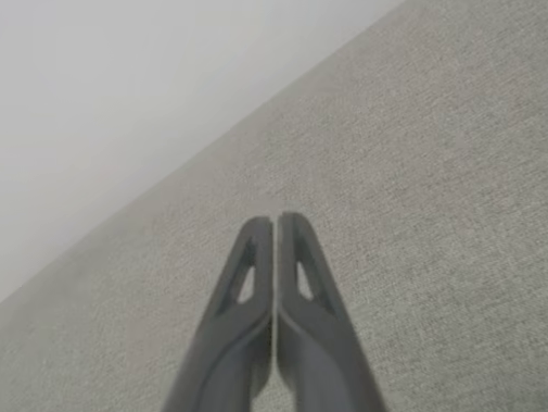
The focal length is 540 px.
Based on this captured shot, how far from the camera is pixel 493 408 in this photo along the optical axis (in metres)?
0.191

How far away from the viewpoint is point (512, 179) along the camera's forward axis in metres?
0.231

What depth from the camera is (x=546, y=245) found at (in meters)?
0.205

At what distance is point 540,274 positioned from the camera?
20.1 centimetres

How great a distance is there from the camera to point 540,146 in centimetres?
23.0

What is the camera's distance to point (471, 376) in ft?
0.656

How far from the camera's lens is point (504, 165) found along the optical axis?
0.238 metres

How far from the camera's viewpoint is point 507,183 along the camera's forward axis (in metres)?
0.231

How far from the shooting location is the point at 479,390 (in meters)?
0.196
